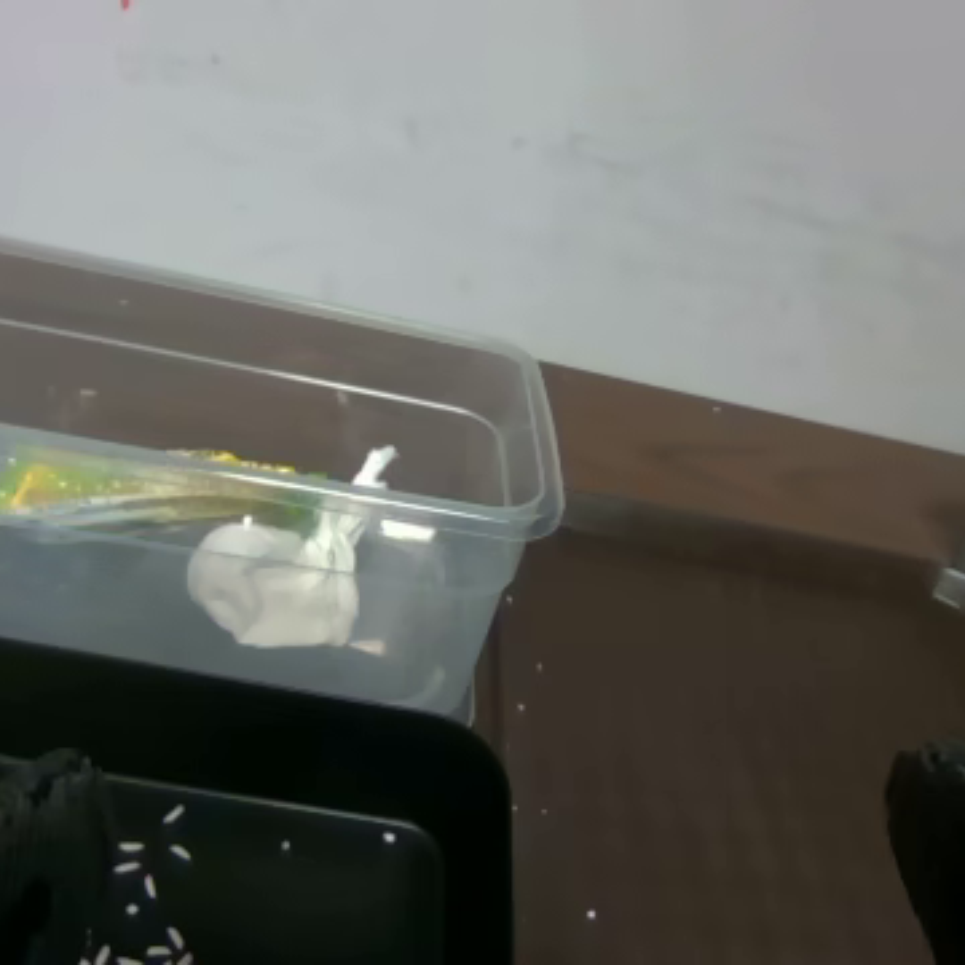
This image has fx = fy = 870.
Please give the horizontal and the vertical move that line up the jaws with the black tray at pixel column 341, row 829. Answer in millimeters. Spell it out. left: forty-seven millimetres, down: one hundred forty-four millimetres
How much more must the gripper move forward for its fingers to be level with the black tray at pixel column 341, row 829 (millimeters)? Spell it out. one hundred twenty-five millimetres
